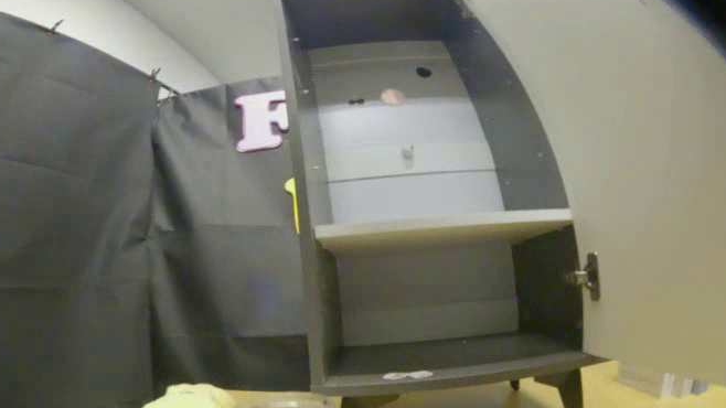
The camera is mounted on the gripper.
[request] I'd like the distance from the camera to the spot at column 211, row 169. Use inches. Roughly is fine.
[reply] 47
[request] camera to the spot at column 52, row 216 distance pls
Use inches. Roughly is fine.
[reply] 28
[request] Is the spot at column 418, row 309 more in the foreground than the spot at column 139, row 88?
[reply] Yes
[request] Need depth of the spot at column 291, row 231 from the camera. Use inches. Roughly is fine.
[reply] 43
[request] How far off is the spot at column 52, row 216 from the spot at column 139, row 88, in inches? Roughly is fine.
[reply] 33
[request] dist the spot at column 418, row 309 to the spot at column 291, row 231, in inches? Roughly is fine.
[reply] 22
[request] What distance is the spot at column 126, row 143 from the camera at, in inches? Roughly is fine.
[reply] 42
